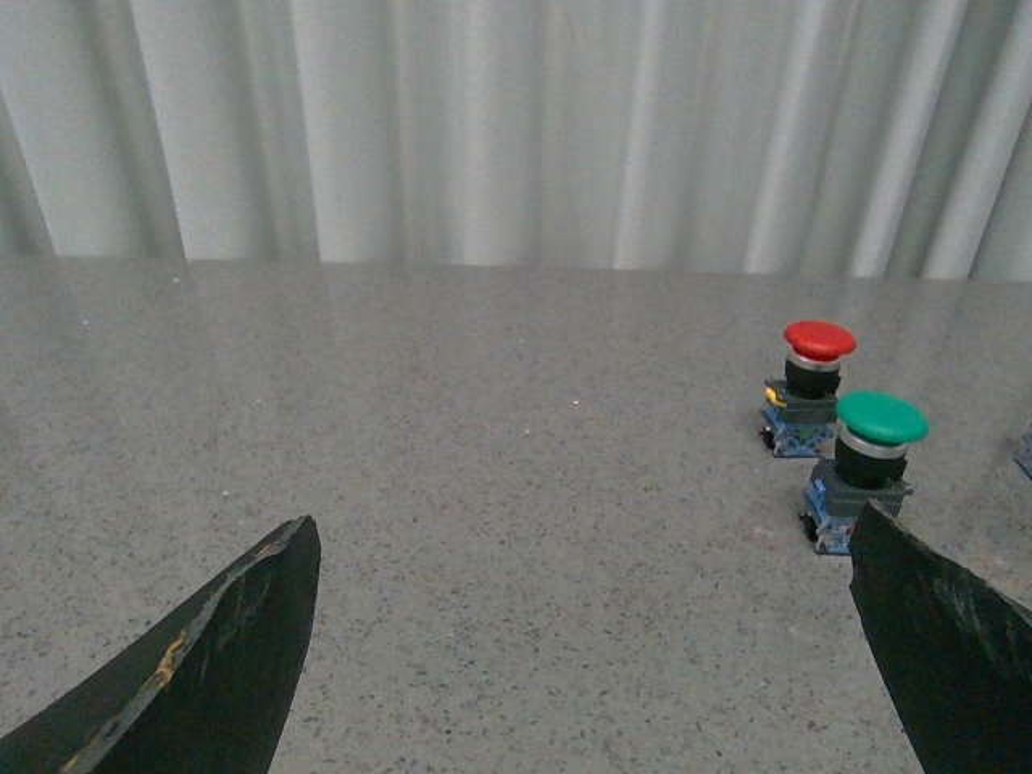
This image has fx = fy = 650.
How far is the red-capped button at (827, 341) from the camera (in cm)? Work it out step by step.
Real span ≈ 3.7 cm
Opposite edges: (787, 341), (855, 341)
Apparent span = 855 − 787 = 68 px
Distance = focal length × real span ÷ apparent span = 650 × 3.7 ÷ 68 = 35.4 cm
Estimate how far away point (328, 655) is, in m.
0.259
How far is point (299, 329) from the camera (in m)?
0.540
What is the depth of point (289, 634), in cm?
8.7
